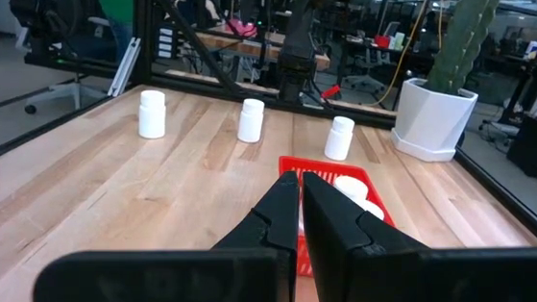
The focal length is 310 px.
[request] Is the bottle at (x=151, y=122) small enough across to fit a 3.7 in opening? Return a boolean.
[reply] True
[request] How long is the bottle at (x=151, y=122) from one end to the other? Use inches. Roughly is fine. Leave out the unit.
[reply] 3
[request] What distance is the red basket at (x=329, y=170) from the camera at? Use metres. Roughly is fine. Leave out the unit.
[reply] 0.40
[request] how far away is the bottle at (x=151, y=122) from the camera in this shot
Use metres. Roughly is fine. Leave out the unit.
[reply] 0.50
